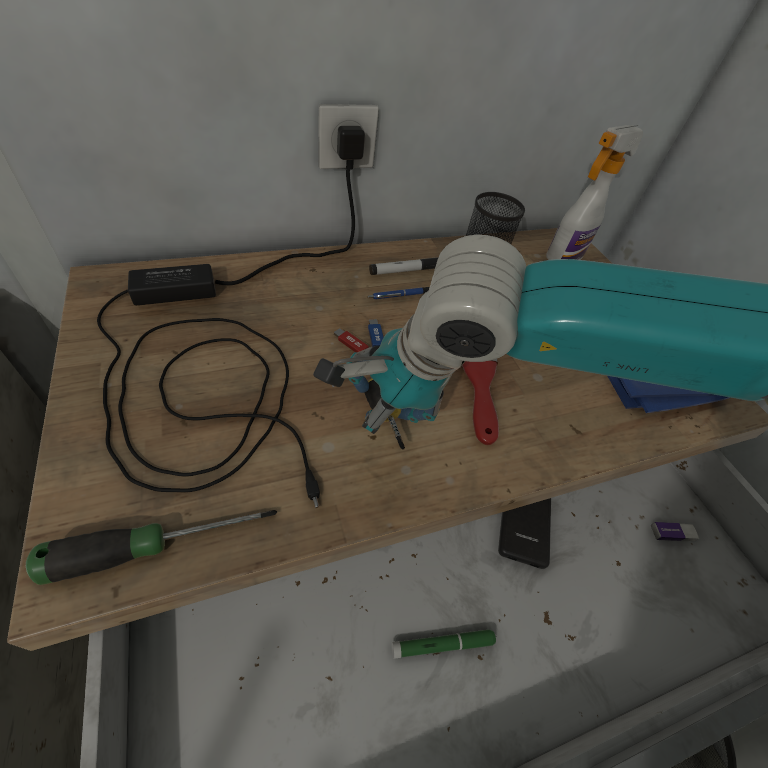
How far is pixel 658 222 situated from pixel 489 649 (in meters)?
0.852

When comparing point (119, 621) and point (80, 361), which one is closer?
point (119, 621)

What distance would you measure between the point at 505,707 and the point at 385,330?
0.478 meters

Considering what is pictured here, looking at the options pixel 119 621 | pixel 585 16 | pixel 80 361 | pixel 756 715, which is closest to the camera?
pixel 119 621

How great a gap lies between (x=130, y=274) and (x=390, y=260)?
0.389 meters

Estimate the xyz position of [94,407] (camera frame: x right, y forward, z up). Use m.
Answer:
(-0.326, 0.491, -0.026)

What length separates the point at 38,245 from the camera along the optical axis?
62.3cm

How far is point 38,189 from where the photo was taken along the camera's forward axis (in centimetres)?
55.9

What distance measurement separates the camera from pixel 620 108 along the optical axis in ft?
2.411

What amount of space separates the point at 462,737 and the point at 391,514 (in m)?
0.251

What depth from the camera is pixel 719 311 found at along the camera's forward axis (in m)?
0.260

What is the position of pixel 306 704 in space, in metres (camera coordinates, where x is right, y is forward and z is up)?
(-0.082, 0.465, -0.341)

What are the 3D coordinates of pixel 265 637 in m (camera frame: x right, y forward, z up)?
(-0.135, 0.499, -0.289)

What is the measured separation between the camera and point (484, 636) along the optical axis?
51.1 centimetres

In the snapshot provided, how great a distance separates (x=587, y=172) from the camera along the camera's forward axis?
2.674 feet

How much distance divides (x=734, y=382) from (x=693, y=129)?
768 millimetres

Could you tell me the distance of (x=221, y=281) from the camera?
635mm

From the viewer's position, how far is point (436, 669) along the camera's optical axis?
0.499m

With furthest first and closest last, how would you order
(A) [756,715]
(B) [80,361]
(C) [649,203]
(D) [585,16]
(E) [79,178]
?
(C) [649,203] > (D) [585,16] > (E) [79,178] > (B) [80,361] > (A) [756,715]

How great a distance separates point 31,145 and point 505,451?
0.675 m

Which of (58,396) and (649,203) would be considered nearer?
(58,396)

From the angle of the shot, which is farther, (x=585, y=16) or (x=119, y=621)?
(x=585, y=16)

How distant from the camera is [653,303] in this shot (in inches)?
10.52
